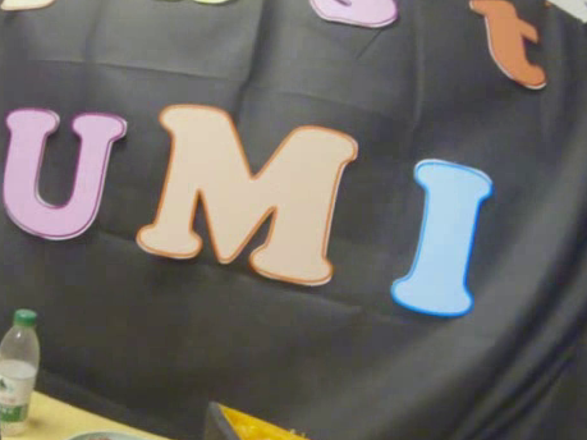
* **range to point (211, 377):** 27 inches
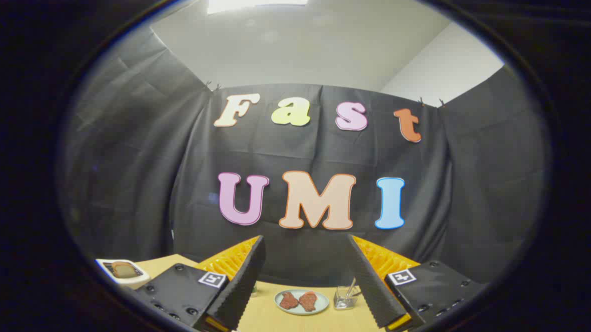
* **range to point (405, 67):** 58 inches
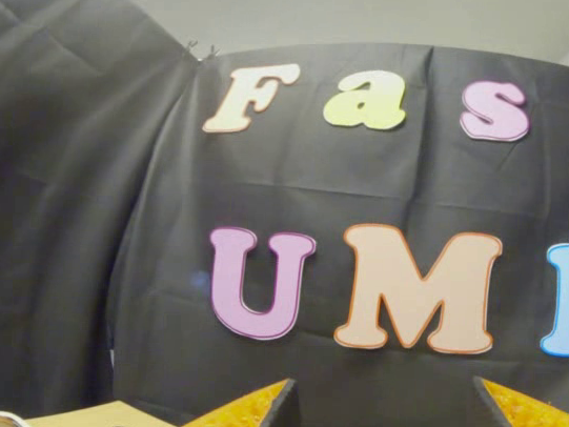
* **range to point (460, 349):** 23 inches
